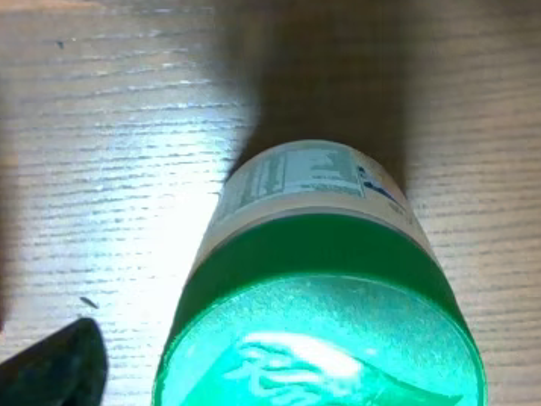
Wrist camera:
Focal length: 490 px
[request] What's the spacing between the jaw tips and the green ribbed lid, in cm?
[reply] Around 0.4 centimetres
